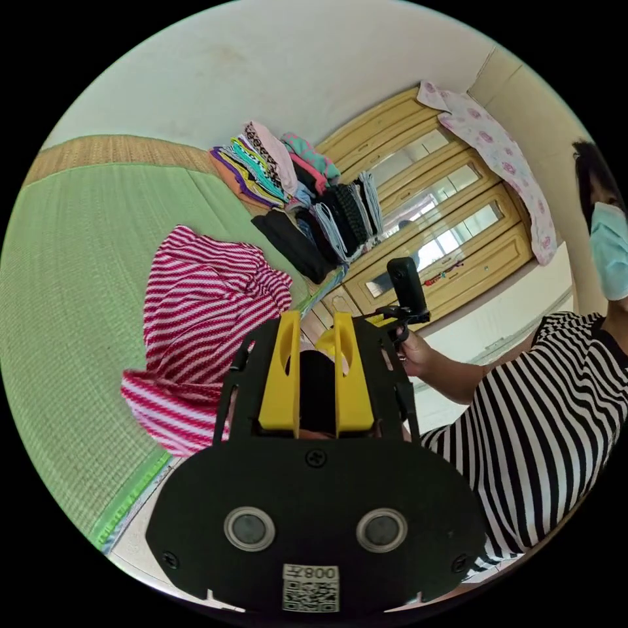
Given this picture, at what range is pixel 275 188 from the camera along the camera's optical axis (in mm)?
684

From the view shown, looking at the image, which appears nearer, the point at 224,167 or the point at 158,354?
the point at 158,354

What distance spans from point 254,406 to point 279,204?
3.238ft

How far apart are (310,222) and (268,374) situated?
3.497 feet

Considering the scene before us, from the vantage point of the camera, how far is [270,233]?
63.0 cm

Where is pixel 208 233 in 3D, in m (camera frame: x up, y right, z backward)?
(0.226, -0.284, -0.401)

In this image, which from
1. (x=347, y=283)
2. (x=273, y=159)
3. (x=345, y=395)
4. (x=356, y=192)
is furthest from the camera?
(x=347, y=283)

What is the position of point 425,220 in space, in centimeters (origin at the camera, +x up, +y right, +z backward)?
(73.2, 79.0, -109.2)

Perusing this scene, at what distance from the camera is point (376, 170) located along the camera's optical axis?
1.028m

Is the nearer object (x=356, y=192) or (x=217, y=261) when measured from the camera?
(x=217, y=261)

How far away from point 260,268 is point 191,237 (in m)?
0.203

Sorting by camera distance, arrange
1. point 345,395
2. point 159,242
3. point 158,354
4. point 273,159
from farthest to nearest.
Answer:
point 273,159, point 159,242, point 158,354, point 345,395

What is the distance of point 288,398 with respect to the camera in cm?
7.1

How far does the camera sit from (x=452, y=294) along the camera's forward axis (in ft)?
4.063

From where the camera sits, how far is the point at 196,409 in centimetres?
18.5

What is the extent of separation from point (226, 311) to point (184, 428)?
21.9cm

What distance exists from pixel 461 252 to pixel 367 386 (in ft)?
5.192

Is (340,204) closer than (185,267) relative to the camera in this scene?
No

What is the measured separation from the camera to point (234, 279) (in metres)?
0.375

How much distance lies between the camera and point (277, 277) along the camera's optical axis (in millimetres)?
511

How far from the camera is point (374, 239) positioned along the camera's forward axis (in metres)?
0.991

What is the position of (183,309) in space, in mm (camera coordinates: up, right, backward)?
(20, -233, -271)

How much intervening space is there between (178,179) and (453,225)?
5.331ft
